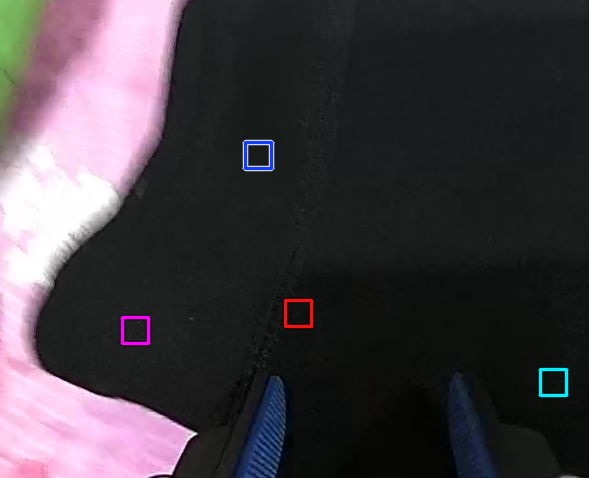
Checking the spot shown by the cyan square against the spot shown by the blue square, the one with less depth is the spot shown by the cyan square.
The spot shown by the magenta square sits 17.3 centimeters from the camera.
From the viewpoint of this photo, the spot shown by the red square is 15.4 centimeters away.
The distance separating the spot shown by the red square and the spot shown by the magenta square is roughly 5.6 centimeters.
